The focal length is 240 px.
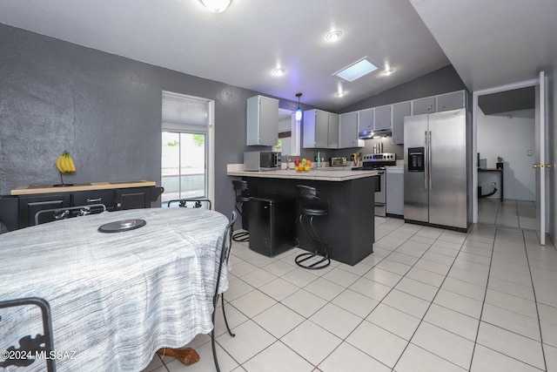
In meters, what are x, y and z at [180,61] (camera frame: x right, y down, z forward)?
(-1.30, -1.66, 3.16)

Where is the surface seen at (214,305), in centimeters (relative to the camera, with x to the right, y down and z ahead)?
(-32, 61, 121)

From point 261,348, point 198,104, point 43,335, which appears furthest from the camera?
point 198,104

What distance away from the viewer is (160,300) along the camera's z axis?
1019 mm

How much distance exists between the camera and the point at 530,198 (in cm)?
638

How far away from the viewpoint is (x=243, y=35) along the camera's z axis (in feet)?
9.14

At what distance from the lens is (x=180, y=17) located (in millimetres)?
2404

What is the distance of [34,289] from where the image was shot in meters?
0.73

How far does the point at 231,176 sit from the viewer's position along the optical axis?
4.12 meters

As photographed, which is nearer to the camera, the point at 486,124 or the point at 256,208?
the point at 256,208

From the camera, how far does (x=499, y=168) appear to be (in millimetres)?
6633

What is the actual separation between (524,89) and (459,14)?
3.81 m

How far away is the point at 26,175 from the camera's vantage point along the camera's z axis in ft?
7.93

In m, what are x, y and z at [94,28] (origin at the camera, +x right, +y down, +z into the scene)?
(-1.88, -1.61, 2.42)

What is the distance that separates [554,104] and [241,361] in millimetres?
4623

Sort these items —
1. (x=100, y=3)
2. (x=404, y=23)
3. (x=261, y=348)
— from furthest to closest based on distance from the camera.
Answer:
(x=404, y=23), (x=100, y=3), (x=261, y=348)

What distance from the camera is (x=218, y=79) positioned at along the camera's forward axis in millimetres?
3752

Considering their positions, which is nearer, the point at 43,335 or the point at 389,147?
the point at 43,335

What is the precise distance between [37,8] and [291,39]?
249 cm

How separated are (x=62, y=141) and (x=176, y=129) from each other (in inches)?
174

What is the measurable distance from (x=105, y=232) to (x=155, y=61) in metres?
2.71

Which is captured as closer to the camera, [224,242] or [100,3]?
[224,242]

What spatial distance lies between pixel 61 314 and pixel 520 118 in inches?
369
